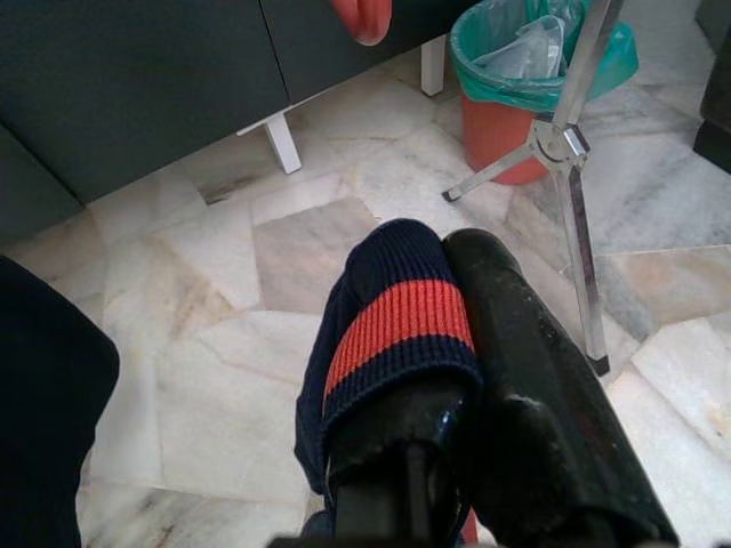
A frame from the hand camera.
> How far away from the viewer does point column 635, row 311 sit?
about 72.8 centimeters
> How far away from the viewer does point column 162, row 26 sit?
about 56.8 centimeters
> How far away from the viewer does point column 346, row 240 sit?
about 86.2 centimeters
> How far away from the viewer does point column 197, row 524 sit?
about 64.0 centimeters
> How far away from the viewer does point column 128, row 467 sit?
about 69.2 centimeters
> How far away from the viewer does point column 127, row 475 sit?
about 68.6 centimeters
> How far into the scene is point column 568, row 133, counting from the camera?
about 51.0 centimeters
> Straight-line distance, point column 568, row 133 to point column 127, row 475?
about 75.8 centimeters
